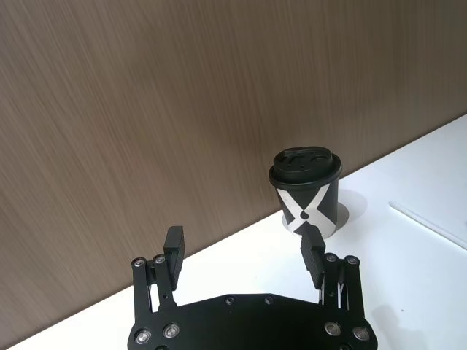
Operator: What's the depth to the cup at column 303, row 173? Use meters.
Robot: 0.330 m
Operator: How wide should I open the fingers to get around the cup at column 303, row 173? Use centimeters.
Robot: 7.6 cm
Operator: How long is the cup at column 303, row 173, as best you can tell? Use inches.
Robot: 4.5 in
